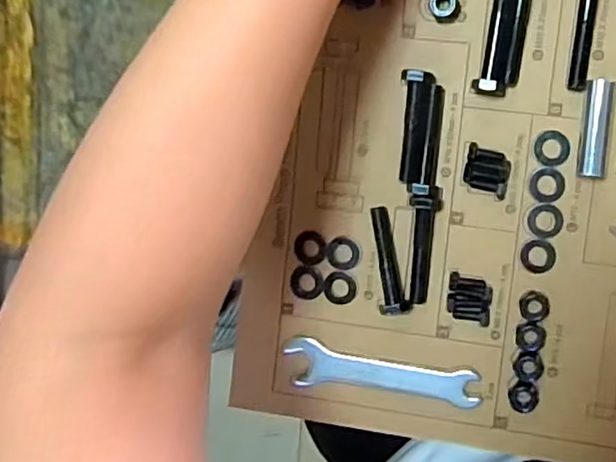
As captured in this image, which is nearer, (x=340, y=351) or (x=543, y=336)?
(x=543, y=336)

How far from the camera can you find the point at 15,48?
1.393 feet

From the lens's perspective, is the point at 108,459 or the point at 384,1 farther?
the point at 384,1

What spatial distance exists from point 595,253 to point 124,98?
9.44 inches

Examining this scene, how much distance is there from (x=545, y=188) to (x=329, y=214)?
4.94 inches

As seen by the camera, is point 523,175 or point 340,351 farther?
point 340,351

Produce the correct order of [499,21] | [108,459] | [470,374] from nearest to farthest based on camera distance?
[108,459] → [499,21] → [470,374]

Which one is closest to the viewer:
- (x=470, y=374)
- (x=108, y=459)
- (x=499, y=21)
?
(x=108, y=459)

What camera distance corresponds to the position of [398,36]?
0.33 metres

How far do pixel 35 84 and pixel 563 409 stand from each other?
38.0 cm

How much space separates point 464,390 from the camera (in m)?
0.34

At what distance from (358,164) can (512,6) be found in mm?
121

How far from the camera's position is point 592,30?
0.29 m

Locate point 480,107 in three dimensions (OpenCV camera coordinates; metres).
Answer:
(0.096, -0.068, 0.319)

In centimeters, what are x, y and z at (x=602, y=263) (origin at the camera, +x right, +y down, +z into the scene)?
(16.1, 1.8, 30.6)

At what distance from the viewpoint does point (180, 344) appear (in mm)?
262

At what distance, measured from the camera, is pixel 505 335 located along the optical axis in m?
0.33

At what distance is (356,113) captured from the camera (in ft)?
1.12

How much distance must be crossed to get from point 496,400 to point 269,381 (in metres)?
0.14

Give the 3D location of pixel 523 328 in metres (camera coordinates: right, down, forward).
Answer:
(0.121, 0.055, 0.325)

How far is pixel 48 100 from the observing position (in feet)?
1.39

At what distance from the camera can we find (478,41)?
315 mm

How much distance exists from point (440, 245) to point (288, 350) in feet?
0.36
